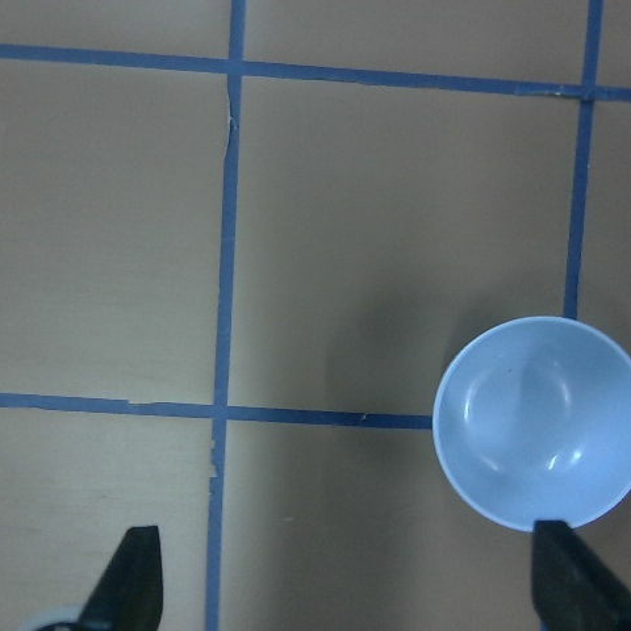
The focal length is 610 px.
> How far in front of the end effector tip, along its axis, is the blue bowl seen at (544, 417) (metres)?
0.264 m.
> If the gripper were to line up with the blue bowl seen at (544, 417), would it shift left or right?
Going by the photo, right.
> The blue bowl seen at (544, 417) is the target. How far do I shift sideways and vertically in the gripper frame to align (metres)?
Move the gripper 0.160 m to the right and 0.042 m down.
